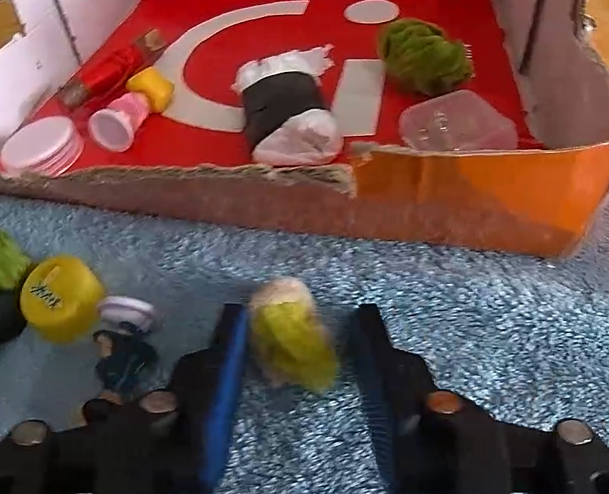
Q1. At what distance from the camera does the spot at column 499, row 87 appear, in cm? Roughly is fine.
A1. 18 cm

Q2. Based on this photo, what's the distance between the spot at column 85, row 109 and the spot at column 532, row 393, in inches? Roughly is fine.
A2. 9 in

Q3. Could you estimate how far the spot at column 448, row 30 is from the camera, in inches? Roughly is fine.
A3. 8 in

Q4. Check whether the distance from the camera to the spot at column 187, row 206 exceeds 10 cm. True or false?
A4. true

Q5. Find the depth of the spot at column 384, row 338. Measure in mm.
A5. 106 mm

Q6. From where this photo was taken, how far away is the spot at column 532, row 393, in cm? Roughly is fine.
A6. 11 cm

